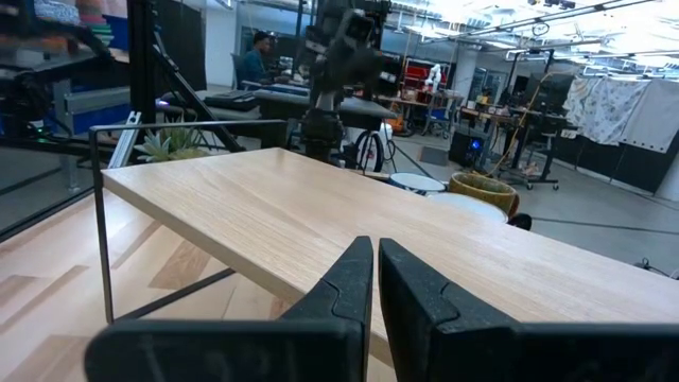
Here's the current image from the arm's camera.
The distance between the camera and the spot at (x=248, y=341) comes out to 0.035m.
The distance between the camera and the spot at (x=58, y=342) comes out to 0.279m.
The distance between the camera and the spot at (x=440, y=129) comes out to 4.810m.
The distance between the camera and the spot at (x=260, y=163) comes out to 0.337m.
The distance between the camera and the spot at (x=535, y=265) comes out to 0.224m.
The distance between the camera and the spot at (x=203, y=243) comes out to 0.197m.
